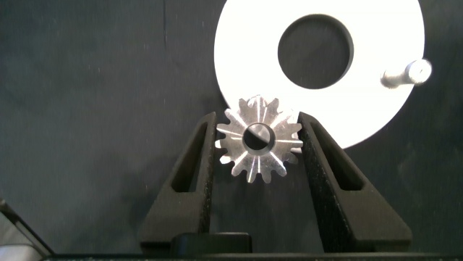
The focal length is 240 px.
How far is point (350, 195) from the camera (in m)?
0.073
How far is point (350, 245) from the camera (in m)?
0.064
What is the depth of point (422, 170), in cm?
16.7
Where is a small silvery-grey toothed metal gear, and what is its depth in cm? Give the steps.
Position in the image: (257, 119)
Edges: (257, 173), (260, 96)
Span in pixels = sqrt((260 - 257)**2 + (173 - 96)**2) = 77 px
Actual span ~ 3.6 cm
Depth = focal length * actual span / span in pixels = 240 * 3.6 / 77 = 11.2 cm
